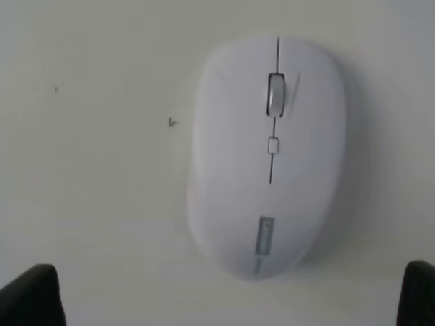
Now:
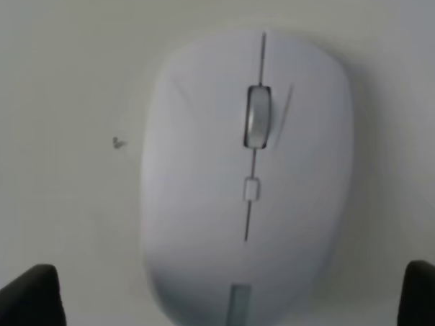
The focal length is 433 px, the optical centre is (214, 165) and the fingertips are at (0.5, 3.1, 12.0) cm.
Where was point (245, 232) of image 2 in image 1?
[270, 176]
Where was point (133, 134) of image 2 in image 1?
[183, 115]
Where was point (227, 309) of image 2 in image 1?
[256, 236]
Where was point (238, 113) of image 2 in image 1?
[261, 93]
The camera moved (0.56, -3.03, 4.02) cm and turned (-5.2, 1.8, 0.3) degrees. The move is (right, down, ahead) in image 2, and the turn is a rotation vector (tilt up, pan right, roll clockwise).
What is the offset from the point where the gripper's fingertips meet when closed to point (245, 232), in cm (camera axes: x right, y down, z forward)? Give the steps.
In image 1: (270, 176)
Lens distortion: small
Without the rotation = (270, 176) rotated by (5.2, -1.8, -0.3) degrees = (256, 136)
Disparity in y = 136 - 232 = -96 px
Pixels from centre = 136 - 165 = -29 px
Depth = (focal length · move down - pixels from centre · move ahead) / disparity = (433 · (-3.03) - (-29) · 4.02) / (-96) = (-1311.99 - (-116.58)) / (-96) = -1195.41 / (-96) = 12.5 cm
Right of the camera = (x - centre x) · depth / focal length = (245 - 214) · 12.5 / 433 = 0.9 cm
Down from the camera = (y - centre y) · depth / focal length = (232 - 165) · 12.5 / 433 = 1.9 cm
From the fingertips = (right, down, depth) - fingertips = (0.9, 1.9, 12.5) - (0.5, 3.1, 12.0) = (0.4, -1.2, 0.5) cm
Between the fingers? maybe
